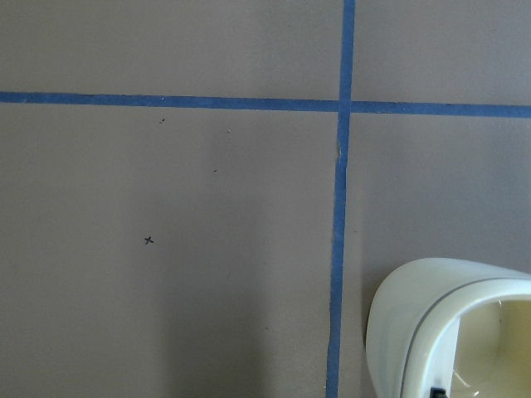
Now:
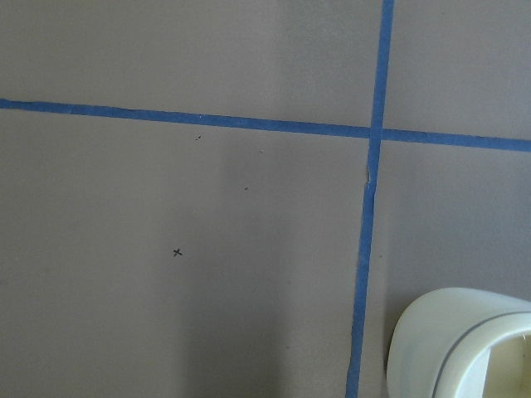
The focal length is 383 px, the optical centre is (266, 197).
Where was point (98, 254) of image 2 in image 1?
[66, 247]
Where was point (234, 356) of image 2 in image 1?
[213, 340]
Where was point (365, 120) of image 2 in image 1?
[333, 93]
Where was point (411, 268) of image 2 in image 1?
[385, 241]
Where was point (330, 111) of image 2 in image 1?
[297, 86]
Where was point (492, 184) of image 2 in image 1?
[463, 152]
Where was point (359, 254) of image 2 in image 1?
[334, 230]
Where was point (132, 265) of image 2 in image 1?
[103, 256]
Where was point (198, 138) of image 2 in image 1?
[162, 120]
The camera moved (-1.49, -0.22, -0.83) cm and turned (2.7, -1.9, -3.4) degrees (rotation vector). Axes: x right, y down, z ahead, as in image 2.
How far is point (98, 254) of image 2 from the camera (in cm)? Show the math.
Match in image 1: (66, 247)
Lens distortion: small
With the camera's turn undone = (66, 247) rotated by (-2.7, 1.9, 3.4) degrees = (78, 253)
Parallax in x = 78 - 98 = -20 px
Pixels from centre = 78 - 266 = -188 px
Depth = (focal length · move right - pixels from centre · move ahead) / parallax = (383 · (-1.49) - (-188) · (-0.83)) / (-20) = (-570.67 - 156.04) / (-20) = -726.71 / (-20) = 36.3 cm
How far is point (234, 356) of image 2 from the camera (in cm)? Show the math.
Match in image 1: (213, 340)
Lens distortion: small
With the camera's turn undone = (213, 340) rotated by (-2.7, 1.9, 3.4) degrees = (216, 357)
Parallax in x = 216 - 234 = -18 px
Pixels from centre = 216 - 266 = -50 px
Depth = (focal length · move right - pixels from centre · move ahead) / parallax = (383 · (-1.49) - (-50) · (-0.83)) / (-18) = (-570.67 - 41.5) / (-18) = -612.17 / (-18) = 34.0 cm
